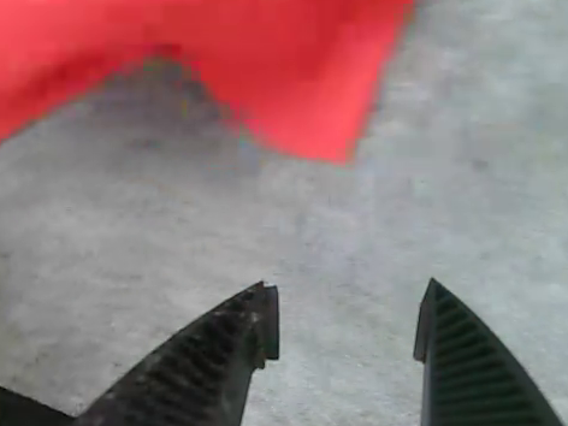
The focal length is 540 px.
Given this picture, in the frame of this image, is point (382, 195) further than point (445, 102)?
Yes

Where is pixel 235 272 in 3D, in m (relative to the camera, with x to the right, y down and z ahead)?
(-0.018, 0.022, 0.203)

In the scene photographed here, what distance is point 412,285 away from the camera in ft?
0.65

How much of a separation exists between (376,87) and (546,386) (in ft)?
0.50

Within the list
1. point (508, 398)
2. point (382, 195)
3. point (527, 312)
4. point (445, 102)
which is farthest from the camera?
point (527, 312)

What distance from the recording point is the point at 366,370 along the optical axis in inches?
8.96

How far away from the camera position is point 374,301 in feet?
0.67

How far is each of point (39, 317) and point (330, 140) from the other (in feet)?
0.47

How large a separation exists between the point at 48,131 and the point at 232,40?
2.77 inches

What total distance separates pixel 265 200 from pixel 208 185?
0.063ft

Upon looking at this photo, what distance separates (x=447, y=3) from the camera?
14.2 centimetres

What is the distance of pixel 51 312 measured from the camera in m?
0.23

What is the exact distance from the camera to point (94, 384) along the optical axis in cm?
25.0

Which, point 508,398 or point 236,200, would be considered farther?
point 236,200

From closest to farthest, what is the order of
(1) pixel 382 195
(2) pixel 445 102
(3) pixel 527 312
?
1. (2) pixel 445 102
2. (1) pixel 382 195
3. (3) pixel 527 312

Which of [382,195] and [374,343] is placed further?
[374,343]

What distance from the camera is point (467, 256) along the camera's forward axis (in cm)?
18.8

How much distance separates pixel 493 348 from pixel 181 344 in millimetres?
61

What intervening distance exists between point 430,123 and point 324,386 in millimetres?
130

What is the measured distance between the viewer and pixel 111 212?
0.19 metres

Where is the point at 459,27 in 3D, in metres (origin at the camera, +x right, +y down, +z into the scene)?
(0.047, -0.049, 0.145)

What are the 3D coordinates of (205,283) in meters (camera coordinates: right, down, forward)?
(-0.030, 0.027, 0.208)

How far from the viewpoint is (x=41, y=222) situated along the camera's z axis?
0.651ft
